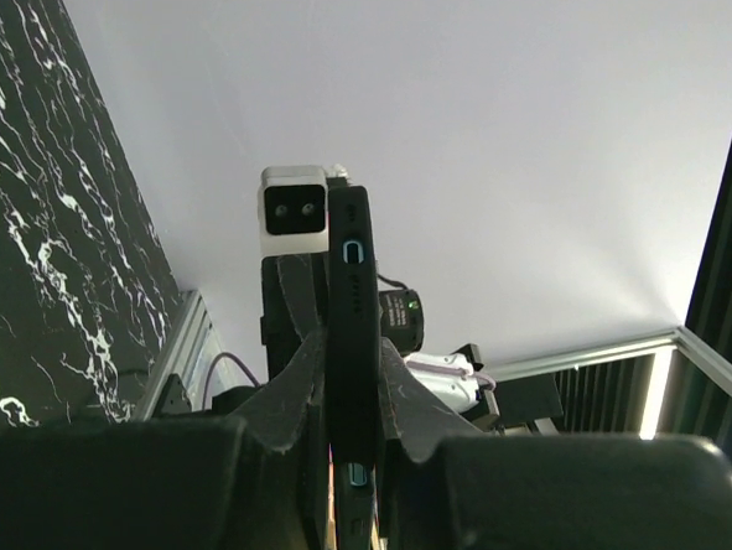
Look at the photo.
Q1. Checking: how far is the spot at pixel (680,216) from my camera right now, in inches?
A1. ~34 in

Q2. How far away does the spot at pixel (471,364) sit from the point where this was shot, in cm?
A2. ~58 cm

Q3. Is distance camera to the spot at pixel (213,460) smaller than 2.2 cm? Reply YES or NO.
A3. NO

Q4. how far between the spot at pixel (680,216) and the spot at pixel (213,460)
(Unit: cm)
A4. ~101 cm

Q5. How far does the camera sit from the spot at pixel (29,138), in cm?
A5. ~46 cm

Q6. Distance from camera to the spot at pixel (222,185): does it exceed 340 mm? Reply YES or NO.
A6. YES

